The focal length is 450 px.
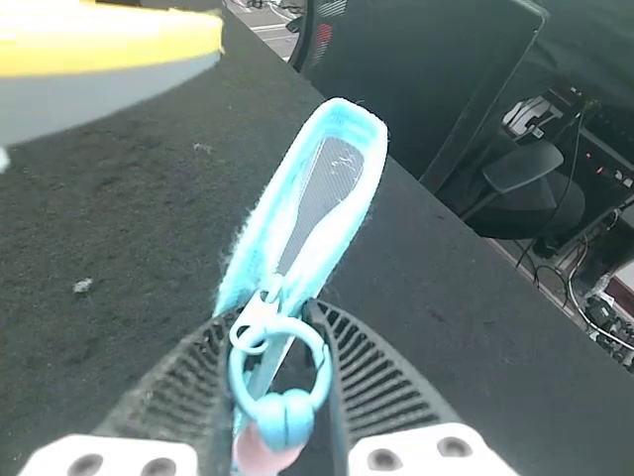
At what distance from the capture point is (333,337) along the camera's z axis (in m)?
0.11

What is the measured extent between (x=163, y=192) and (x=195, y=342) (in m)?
0.29

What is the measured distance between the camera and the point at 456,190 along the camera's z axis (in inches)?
31.65

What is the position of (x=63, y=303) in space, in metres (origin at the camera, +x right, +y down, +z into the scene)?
(-0.167, 0.047, 0.305)

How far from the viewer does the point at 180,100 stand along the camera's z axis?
1.474 ft

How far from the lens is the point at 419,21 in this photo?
0.62 m

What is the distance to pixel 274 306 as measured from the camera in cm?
12.8

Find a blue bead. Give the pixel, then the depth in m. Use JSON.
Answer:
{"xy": [280, 416], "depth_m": 0.102}

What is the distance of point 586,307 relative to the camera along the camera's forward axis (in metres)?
1.37

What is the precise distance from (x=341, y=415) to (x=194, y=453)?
0.03 meters

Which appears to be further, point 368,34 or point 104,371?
point 368,34

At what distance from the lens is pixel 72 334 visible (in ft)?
0.97

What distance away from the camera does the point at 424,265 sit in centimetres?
42.7

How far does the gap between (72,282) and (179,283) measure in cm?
7.2

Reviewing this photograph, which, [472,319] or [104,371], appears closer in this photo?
[104,371]

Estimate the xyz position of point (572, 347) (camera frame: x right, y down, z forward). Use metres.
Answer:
(0.245, 0.107, 0.424)

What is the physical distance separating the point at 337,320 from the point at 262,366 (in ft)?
0.08

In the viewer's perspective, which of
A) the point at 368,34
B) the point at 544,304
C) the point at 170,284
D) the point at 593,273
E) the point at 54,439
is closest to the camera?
the point at 54,439
